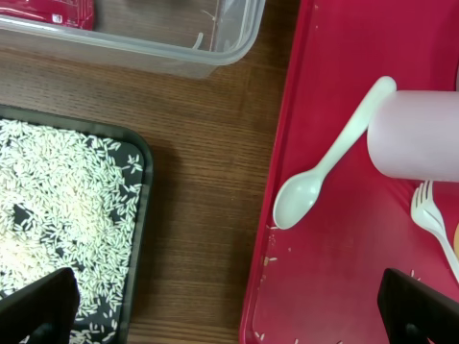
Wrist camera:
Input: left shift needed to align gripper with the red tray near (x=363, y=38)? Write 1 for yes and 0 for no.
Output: 0
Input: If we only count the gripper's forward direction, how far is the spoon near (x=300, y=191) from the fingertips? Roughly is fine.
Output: 6 in.
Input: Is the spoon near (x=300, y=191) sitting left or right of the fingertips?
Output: Right.
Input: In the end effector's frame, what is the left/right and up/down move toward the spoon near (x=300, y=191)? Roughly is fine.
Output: 2 in to the right, 2 in down.
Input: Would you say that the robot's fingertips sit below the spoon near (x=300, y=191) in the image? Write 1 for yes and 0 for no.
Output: 1.
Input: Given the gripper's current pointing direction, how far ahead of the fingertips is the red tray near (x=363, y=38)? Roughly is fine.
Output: 9 in.
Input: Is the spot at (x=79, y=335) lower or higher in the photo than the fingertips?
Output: Lower.
